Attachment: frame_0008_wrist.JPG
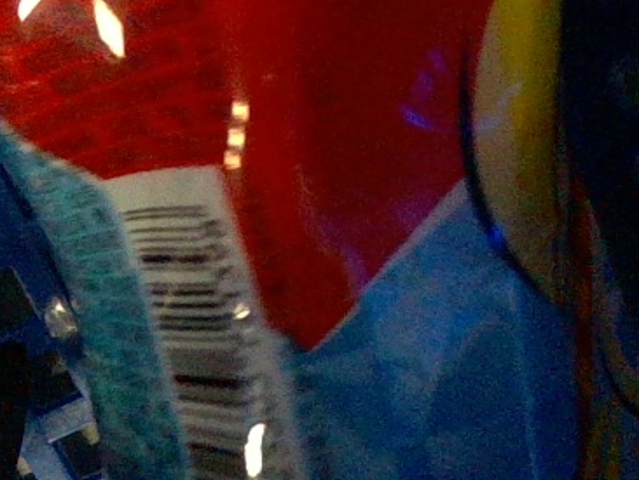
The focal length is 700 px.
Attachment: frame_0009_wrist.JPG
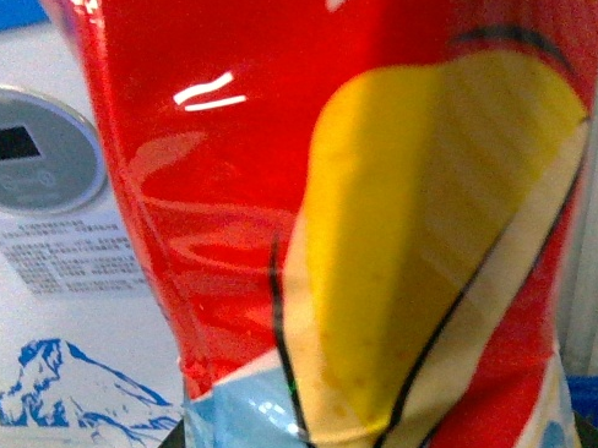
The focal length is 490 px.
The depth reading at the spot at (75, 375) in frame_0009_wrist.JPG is 37.1 centimeters.
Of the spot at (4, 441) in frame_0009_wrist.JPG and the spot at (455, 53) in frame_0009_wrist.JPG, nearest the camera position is the spot at (455, 53) in frame_0009_wrist.JPG.
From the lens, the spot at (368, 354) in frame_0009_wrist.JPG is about 6.2 centimeters away.
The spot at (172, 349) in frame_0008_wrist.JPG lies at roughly 6.8 centimeters from the camera.
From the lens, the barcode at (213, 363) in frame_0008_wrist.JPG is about 6.7 centimeters away.
